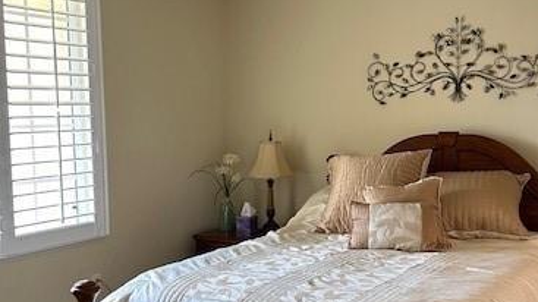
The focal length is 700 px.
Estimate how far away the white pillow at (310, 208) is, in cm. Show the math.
Edges: (326, 188), (287, 231)
Actual size ≈ 33.3 cm
Apparent size = √((326 − 287)² + (231 − 188)²) = 58 px
Depth = focal length × actual size / apparent size = 700 × 33.3 / 58 = 401.9 cm
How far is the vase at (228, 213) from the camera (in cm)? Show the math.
Edges: (228, 198), (228, 232)
Actual size ≈ 23.0 cm
Apparent size = 232 − 198 = 34 px
Depth = focal length × actual size / apparent size = 700 × 23.0 / 34 = 473.5 cm
